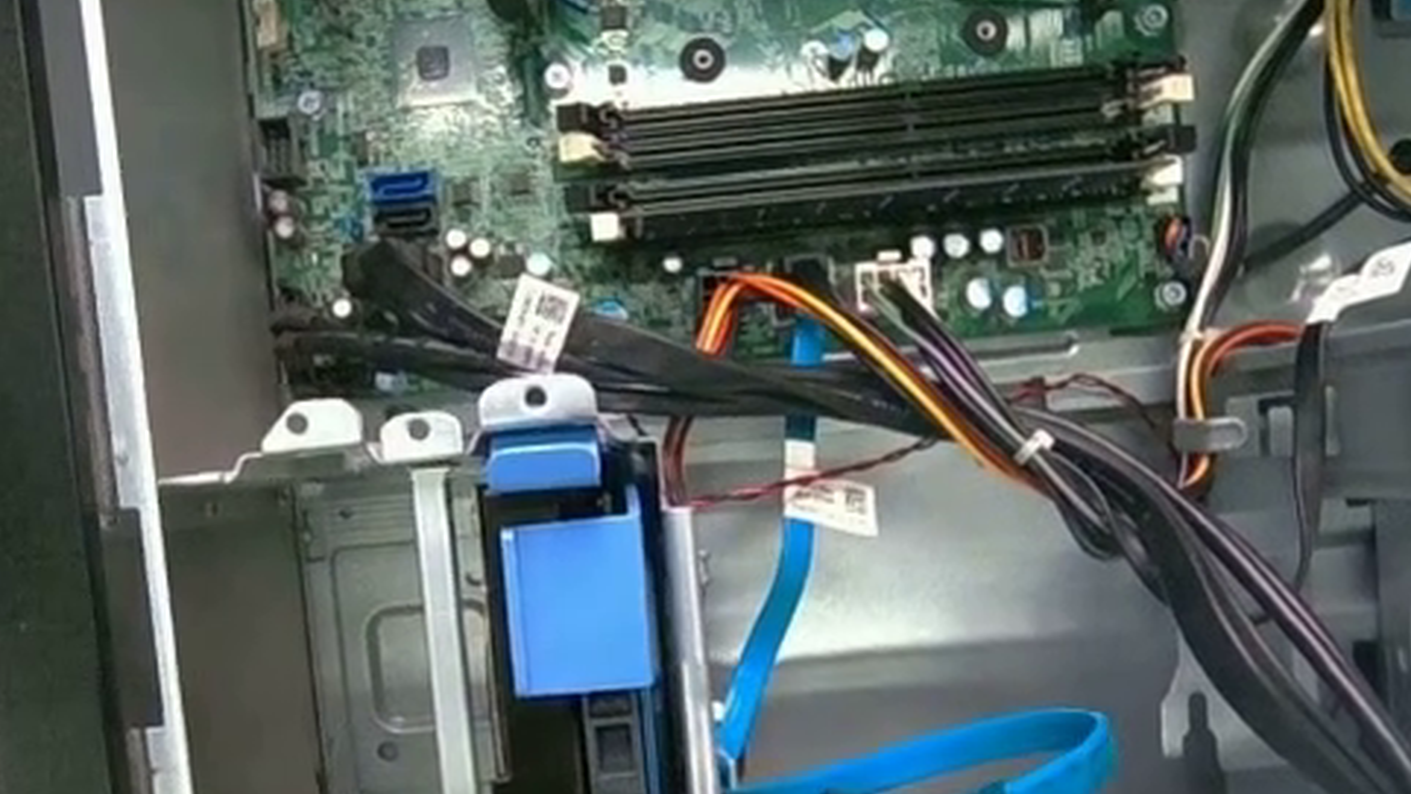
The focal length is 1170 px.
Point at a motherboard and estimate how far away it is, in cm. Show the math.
Pixel: (627, 62)
Opposite edges: (253, 80), (1187, 80)
Size in the image = 1187 - 253 = 934 px
Physical size: about 24.1 cm
Depth = focal length * physical size / size in the image = 1170 * 24.1 / 934 = 30.2 cm
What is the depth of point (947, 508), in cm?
33.2
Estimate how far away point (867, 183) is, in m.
0.30
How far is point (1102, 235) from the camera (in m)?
0.31
